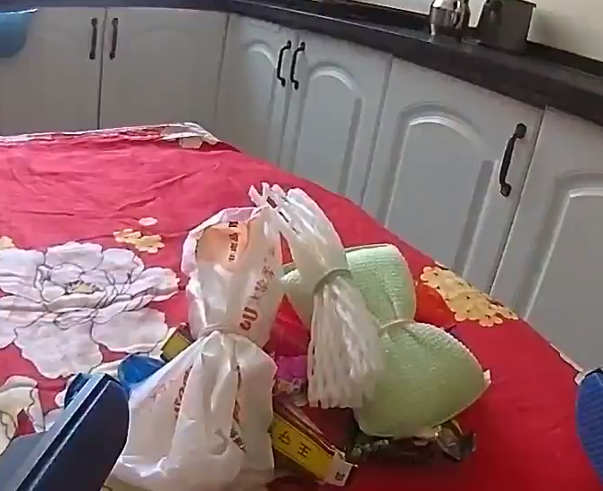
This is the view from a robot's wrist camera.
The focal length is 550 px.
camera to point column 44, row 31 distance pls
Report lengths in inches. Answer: 55.5 in.
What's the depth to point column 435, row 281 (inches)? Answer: 18.3 in.
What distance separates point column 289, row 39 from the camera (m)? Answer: 1.422 m.
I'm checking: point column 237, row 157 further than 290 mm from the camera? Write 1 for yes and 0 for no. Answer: 1
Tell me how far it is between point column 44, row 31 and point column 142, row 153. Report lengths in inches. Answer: 41.7 in.
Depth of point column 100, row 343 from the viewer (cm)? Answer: 33.8 cm.
